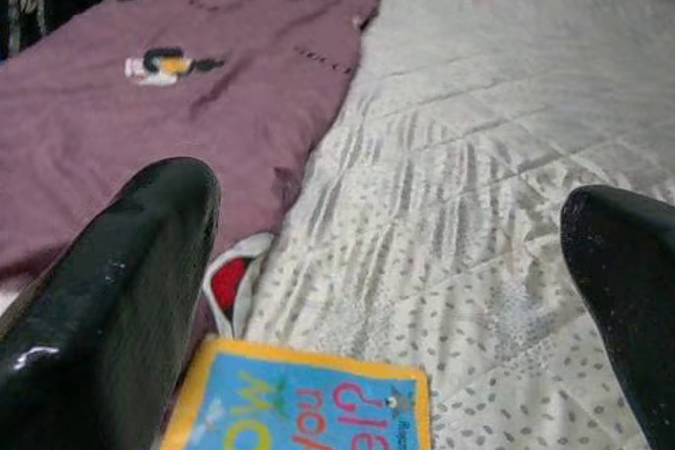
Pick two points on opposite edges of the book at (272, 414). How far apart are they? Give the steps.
Real span ≈ 18.7 cm
Edges: (173, 414), (429, 414)
Apparent span = 429 - 173 = 256 px
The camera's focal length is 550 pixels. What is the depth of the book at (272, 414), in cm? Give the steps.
Depth = focal length · real span / apparent span = 550 · 18.7 / 256 = 40.2 cm
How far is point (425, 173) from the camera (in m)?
0.67
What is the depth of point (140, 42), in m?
0.84
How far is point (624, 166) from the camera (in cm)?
72.0
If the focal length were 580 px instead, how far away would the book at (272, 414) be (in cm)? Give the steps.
Depth = focal length · real span / apparent span = 580 · 18.7 / 256 = 42.4 cm
